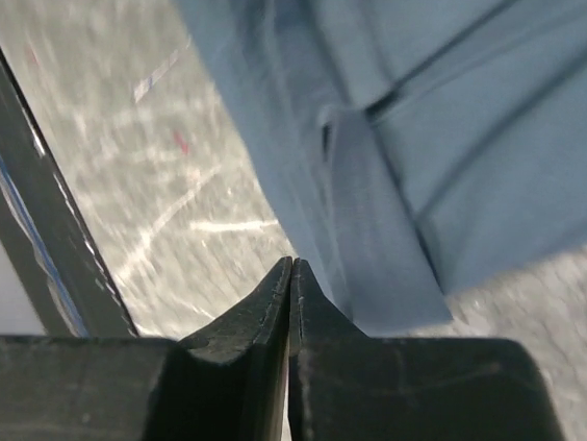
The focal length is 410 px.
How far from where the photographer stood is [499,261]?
0.603 feet

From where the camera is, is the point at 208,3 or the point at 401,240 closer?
the point at 401,240

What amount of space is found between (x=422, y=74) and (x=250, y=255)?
0.15 m

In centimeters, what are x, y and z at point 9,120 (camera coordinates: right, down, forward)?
(-24.8, -8.7, 36.3)

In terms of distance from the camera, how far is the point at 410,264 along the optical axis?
18.8cm

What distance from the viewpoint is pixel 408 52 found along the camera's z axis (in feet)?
0.63

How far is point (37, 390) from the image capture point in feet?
0.10

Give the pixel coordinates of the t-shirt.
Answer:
[465,126]

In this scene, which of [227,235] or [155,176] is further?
[155,176]

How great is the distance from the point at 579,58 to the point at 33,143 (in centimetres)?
38.9

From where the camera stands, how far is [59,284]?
1.212 ft

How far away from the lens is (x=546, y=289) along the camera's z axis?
0.18 m

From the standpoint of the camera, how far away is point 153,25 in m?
0.27

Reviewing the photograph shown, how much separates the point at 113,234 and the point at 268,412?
0.29 m

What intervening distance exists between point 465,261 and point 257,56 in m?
0.15

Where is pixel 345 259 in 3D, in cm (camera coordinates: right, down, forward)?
(2.5, 1.8, 19.6)

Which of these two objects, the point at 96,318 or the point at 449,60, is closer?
the point at 449,60

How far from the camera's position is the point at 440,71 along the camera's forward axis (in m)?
0.19
